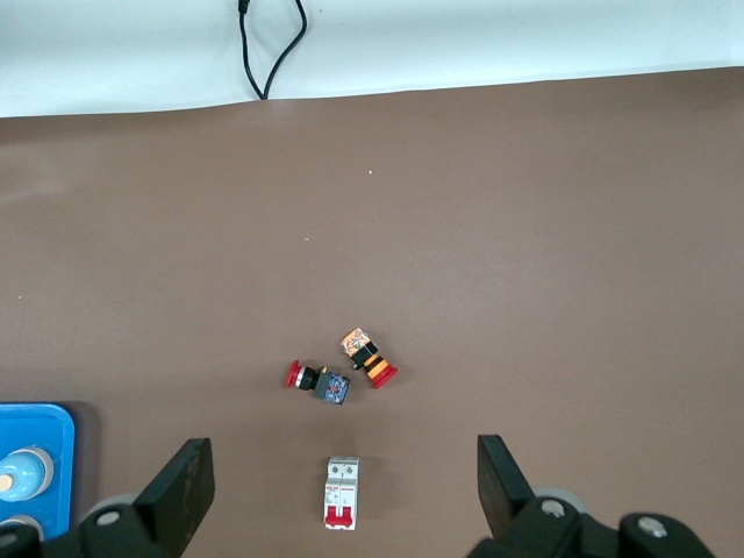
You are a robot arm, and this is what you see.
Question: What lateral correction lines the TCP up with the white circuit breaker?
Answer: 1.0 in to the left

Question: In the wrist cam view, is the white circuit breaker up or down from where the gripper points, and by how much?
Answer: 9.7 in down

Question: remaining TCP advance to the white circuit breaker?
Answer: 12.9 in

